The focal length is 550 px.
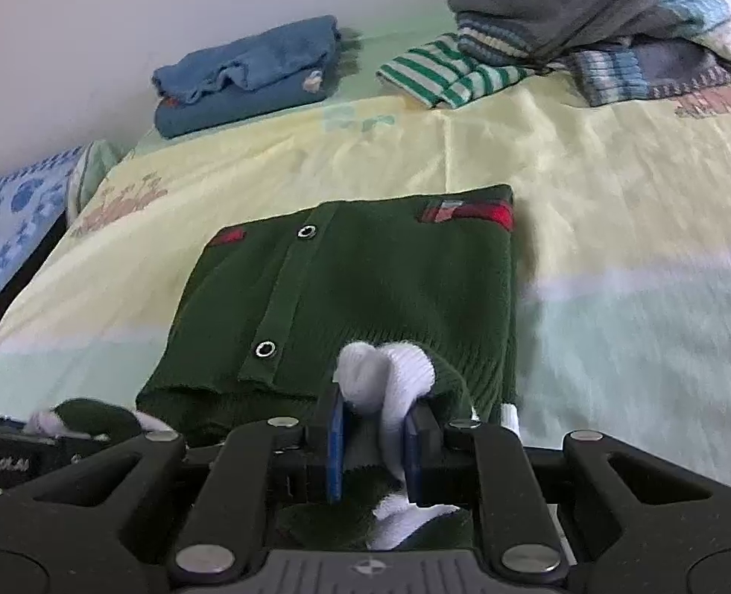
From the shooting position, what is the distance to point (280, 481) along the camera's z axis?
0.289 ft

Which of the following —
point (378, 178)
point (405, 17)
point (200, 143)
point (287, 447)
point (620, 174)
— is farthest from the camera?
point (405, 17)

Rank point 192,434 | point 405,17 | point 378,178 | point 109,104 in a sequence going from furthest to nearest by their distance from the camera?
point 109,104 > point 405,17 > point 378,178 > point 192,434

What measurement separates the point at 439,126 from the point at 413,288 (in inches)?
9.78

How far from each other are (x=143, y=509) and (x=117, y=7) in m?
0.895

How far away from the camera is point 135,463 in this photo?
0.081 meters

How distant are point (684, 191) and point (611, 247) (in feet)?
0.267

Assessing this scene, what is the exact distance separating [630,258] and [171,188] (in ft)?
1.497

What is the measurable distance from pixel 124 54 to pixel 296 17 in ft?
0.999

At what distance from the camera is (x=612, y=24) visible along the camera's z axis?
1.394 feet

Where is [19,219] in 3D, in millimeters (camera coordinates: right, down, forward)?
(-516, -108, 706)

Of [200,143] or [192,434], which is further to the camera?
[200,143]

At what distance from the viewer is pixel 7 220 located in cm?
71.6

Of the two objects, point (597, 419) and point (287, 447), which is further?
point (597, 419)

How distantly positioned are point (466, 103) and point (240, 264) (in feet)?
0.925

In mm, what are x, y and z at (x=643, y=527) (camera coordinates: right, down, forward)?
(35, 30, 60)

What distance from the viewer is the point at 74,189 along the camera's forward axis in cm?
74.4

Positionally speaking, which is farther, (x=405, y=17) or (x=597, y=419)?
(x=405, y=17)

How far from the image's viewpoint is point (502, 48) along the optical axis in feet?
1.649

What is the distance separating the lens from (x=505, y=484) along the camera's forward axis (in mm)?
77

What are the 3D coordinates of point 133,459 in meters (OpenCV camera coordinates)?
(-0.038, 0.027, 0.082)

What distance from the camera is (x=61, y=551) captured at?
0.179 feet

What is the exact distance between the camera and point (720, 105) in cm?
39.0
